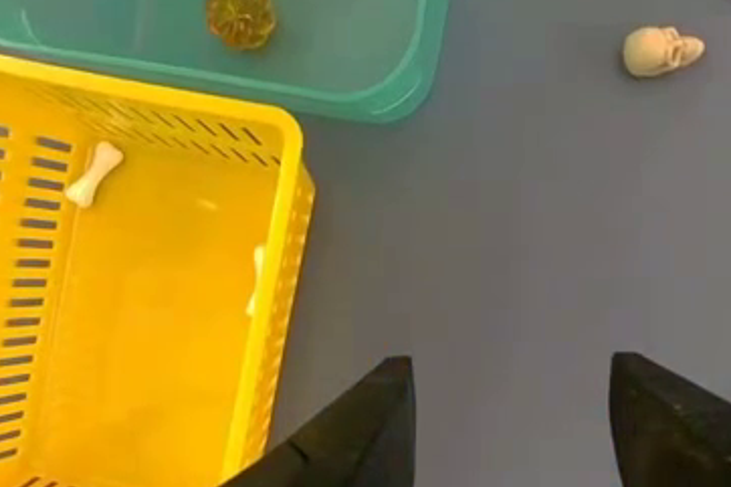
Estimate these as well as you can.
<question>After the wrist spins the camera 360 degrees about its viewing axis, where does the yellow basket @ 77,348 appear, right or left?</question>
<answer>left</answer>
<question>Would swinging the camera right bring the yellow basket @ 77,348 closer to the middle of the image?</question>
<answer>no</answer>
